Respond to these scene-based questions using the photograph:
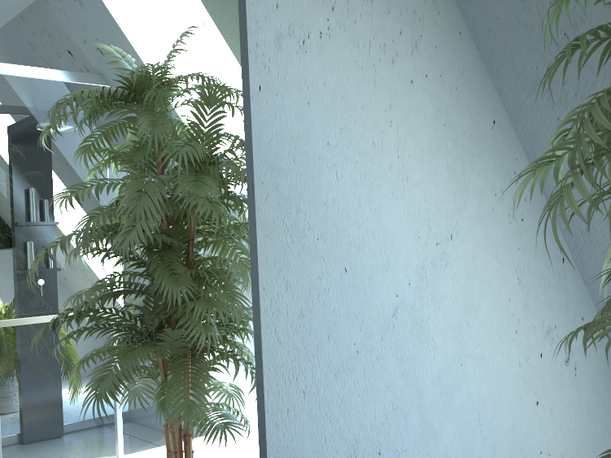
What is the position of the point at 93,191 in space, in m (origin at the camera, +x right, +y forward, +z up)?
(-0.44, 1.51, 0.08)

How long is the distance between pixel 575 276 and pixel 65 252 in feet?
6.37

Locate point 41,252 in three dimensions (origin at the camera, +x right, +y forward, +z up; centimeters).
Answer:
(-52, 143, -5)

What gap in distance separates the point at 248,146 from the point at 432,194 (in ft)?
2.21

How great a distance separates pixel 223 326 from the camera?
1.70 meters

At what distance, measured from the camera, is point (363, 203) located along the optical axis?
78.2 inches

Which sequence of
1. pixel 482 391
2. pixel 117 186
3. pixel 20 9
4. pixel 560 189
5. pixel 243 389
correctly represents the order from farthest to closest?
pixel 482 391
pixel 243 389
pixel 117 186
pixel 20 9
pixel 560 189

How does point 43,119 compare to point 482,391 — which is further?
point 482,391

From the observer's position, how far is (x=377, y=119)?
2.04m

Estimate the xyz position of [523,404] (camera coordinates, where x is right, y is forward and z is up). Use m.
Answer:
(0.74, 2.43, -0.60)

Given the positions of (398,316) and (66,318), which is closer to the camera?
(66,318)

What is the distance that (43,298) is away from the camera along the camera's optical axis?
143 centimetres

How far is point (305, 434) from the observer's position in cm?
182

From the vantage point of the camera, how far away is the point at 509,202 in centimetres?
243

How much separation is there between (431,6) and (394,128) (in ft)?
1.43

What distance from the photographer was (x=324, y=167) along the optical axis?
6.23 ft

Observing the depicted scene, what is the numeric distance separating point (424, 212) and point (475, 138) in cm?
36

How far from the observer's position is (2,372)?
4.52 ft

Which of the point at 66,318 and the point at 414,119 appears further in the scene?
the point at 414,119

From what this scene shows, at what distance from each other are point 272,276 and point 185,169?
0.34 meters

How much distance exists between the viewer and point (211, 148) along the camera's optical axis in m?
1.70

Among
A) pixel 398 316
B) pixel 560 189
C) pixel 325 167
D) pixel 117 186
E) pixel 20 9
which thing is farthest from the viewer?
pixel 398 316

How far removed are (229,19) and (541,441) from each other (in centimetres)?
177
